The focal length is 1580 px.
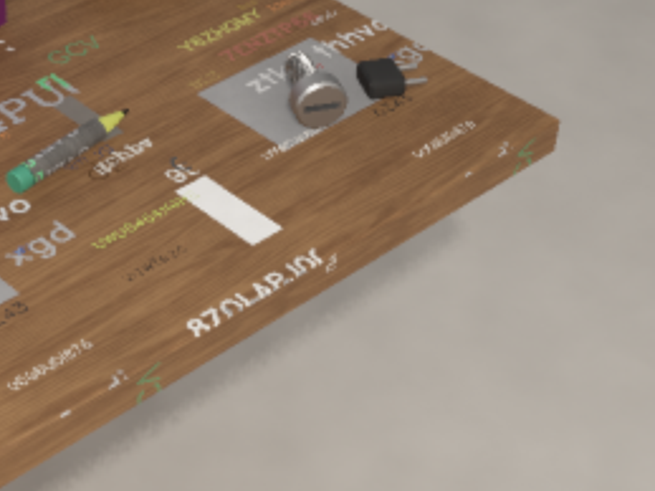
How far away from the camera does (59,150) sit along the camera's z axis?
3.426 feet

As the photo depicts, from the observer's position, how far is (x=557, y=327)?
195.5cm

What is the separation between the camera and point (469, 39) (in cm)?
245.8

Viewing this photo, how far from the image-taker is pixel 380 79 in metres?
1.131
